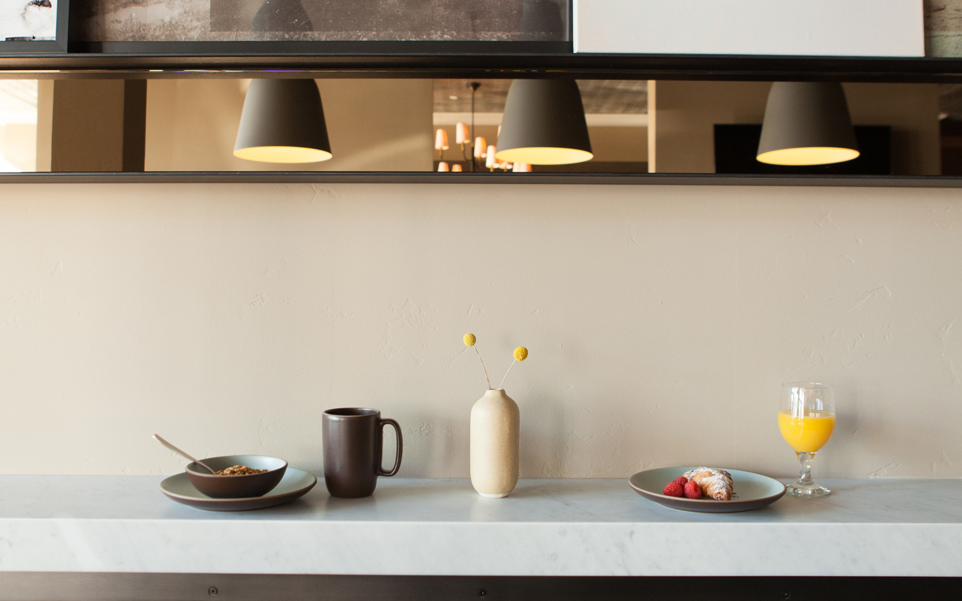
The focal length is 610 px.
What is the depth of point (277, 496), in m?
0.982
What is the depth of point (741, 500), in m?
1.024
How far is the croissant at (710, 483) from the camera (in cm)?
98.3
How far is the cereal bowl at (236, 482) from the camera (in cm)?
95.0
